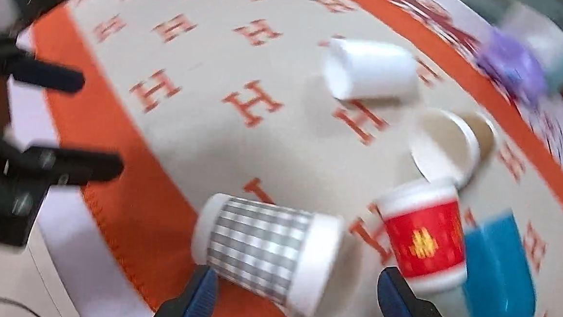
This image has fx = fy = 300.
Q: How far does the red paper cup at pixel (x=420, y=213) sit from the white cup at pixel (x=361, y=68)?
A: My estimate is 0.158 meters.
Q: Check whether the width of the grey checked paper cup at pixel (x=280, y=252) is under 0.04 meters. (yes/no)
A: no
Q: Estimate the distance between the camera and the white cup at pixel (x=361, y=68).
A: I'd estimate 0.272 meters.
